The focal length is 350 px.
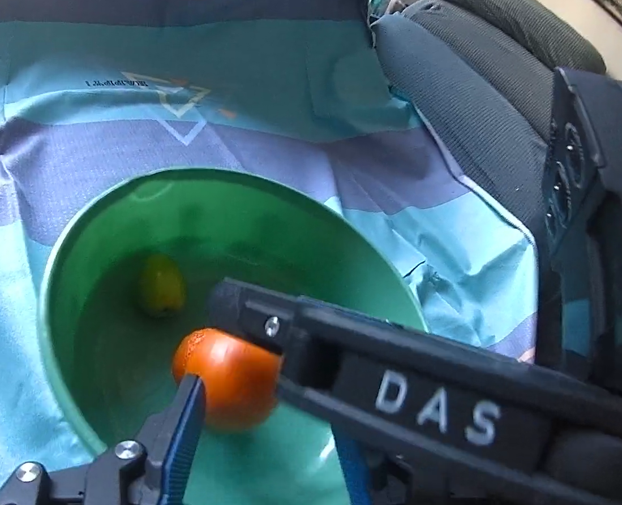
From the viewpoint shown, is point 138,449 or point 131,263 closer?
point 138,449

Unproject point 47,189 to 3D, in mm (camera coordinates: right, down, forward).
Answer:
(-206, -58, 216)

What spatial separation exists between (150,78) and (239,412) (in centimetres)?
47.5

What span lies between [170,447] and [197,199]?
17.0 cm

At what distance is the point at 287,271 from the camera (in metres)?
0.261

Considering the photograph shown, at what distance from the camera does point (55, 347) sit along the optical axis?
9.5 cm

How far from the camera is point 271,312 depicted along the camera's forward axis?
3.93 inches

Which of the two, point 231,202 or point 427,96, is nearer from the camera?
point 231,202

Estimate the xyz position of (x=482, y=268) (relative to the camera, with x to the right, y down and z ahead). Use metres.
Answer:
(0.268, 0.017, 0.496)

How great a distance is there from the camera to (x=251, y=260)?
0.258 m

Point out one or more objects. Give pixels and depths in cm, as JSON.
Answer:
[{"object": "green bowl", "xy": [88, 289], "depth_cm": 15.8}, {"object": "grey sofa", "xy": [467, 69], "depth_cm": 68.6}, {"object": "yellow-green fruit", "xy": [162, 286], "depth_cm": 19.0}]

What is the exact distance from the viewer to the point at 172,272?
0.199 meters

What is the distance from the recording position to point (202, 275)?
0.769 feet

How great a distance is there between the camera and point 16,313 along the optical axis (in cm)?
12.6

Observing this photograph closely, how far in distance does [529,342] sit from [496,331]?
0.058 metres

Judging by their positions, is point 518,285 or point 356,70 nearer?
point 518,285

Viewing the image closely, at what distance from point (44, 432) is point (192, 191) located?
0.531 ft

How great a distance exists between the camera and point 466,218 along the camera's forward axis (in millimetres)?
549
